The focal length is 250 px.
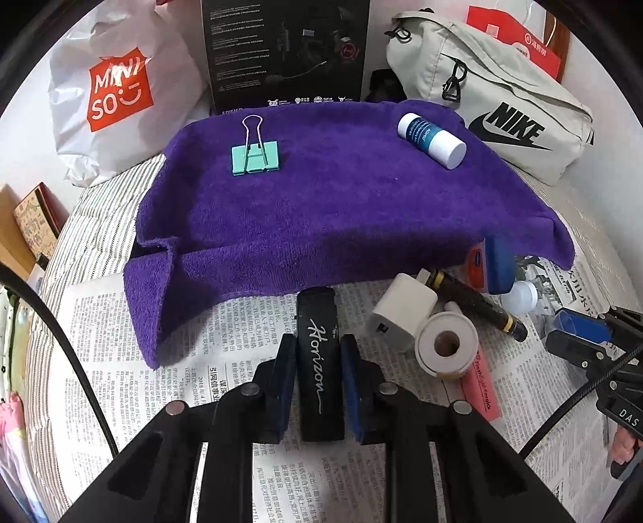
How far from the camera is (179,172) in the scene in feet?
0.57

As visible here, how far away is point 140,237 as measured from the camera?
0.12 m

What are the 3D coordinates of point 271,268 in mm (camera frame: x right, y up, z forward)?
(-23, 6, 122)

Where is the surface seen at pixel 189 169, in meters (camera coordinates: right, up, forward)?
(-0.117, 0.101, 0.188)

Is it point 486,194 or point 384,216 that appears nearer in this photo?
point 384,216

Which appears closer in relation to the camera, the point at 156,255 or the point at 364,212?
the point at 156,255

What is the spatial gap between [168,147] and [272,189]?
0.476 ft

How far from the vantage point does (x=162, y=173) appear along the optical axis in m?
0.16

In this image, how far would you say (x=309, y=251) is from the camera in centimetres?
11.9

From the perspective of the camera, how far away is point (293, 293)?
0.14 meters

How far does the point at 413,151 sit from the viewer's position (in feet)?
0.75

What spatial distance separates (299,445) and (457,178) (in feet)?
0.86

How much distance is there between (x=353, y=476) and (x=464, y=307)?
11.2 cm

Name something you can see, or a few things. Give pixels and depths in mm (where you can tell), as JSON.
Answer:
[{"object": "purple towel", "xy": [322, 193], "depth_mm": 184}, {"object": "Miniso bag", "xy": [117, 93]}, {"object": "teal binder clip", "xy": [254, 155], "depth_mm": 194}]

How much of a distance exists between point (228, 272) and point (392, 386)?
0.301ft

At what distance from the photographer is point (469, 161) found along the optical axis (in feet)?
0.75

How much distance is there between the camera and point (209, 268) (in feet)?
0.37

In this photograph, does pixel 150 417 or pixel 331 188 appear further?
pixel 331 188
